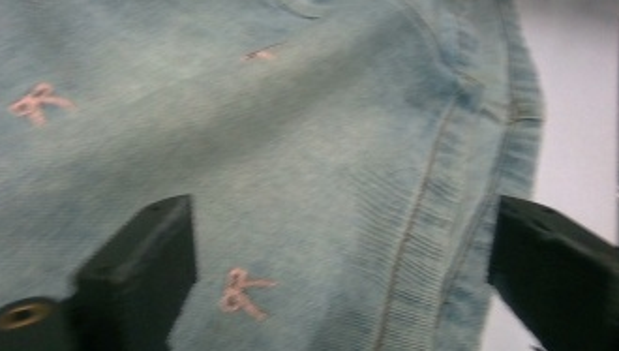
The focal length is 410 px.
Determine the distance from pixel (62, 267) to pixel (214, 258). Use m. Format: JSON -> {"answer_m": 0.048}
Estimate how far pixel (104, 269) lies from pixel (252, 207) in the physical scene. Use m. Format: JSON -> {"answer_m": 0.092}
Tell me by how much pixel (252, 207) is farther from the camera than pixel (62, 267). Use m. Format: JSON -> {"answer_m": 0.028}
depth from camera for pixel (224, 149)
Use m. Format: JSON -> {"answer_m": 0.163}
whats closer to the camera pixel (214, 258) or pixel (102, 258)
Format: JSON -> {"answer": "pixel (102, 258)"}
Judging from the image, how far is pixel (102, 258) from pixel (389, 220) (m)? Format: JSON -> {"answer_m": 0.118}
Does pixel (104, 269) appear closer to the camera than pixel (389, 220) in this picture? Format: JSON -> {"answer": true}
